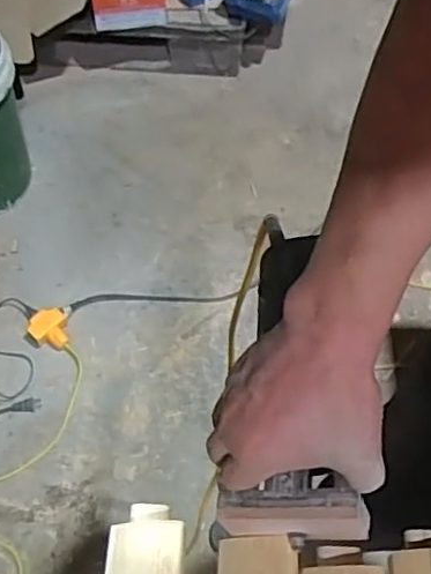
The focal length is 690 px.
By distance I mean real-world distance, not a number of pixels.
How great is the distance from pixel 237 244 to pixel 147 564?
117.9 centimetres

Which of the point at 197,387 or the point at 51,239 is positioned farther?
the point at 51,239

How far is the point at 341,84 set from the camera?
69.91 inches

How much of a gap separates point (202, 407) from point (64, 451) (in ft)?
0.934

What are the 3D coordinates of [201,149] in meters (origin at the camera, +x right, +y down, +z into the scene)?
(-0.034, -0.336, 1.728)

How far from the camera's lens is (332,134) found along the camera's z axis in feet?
5.534

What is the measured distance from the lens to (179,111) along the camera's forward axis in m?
1.786

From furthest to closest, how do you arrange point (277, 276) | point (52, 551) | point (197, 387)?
point (197, 387), point (52, 551), point (277, 276)

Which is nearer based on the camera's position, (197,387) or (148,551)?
(148,551)

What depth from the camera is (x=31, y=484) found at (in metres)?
1.282

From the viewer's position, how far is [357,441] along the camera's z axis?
0.401 meters

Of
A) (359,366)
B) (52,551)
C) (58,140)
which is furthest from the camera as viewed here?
(58,140)

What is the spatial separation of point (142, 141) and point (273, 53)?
431 mm

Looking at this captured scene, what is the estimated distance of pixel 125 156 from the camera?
5.647 ft

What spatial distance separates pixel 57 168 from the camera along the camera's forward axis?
1.675m

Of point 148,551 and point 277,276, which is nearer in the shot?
point 148,551

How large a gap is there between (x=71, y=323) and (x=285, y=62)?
0.914 metres

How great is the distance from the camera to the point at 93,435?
134.8 centimetres

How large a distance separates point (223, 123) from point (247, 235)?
35.1 centimetres

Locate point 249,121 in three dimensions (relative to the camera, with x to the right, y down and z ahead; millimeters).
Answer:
(84, -411, 1762)

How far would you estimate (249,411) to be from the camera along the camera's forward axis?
1.316ft

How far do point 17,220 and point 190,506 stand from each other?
765 mm

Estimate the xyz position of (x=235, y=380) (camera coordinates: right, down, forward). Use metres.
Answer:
(0.012, 0.059, 0.429)
